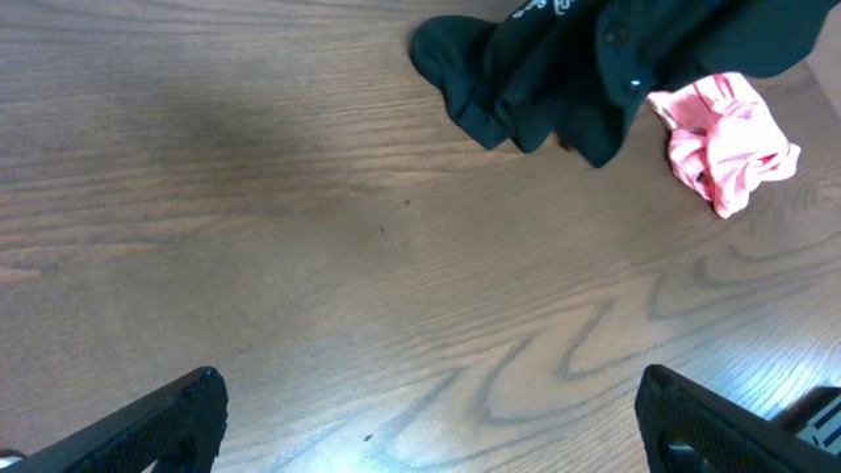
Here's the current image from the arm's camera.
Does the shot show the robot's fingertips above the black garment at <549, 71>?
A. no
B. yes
A. no

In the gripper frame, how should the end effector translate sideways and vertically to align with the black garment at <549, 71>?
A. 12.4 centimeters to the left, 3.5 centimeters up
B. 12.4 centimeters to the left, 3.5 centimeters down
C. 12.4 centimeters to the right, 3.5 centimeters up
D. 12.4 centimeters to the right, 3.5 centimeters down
C. 12.4 centimeters to the right, 3.5 centimeters up

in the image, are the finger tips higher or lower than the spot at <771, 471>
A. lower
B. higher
B. higher

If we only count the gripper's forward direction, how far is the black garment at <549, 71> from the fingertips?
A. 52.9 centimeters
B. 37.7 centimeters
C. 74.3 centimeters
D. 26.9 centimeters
B. 37.7 centimeters

